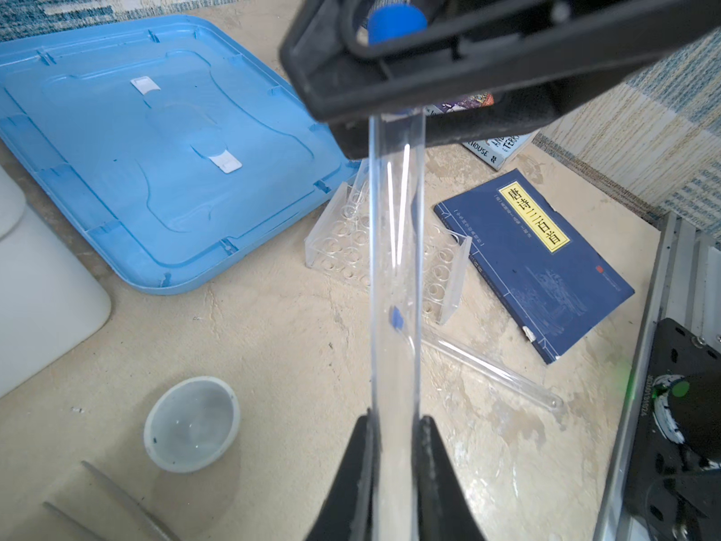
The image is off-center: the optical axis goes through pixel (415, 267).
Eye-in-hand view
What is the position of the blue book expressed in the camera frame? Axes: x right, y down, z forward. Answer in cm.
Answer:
(16.4, 2.6, 30.9)
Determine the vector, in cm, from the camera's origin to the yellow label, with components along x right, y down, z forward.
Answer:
(16.2, -3.9, 34.7)
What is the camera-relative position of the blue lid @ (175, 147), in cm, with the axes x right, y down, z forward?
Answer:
(-22.0, -10.4, 29.8)
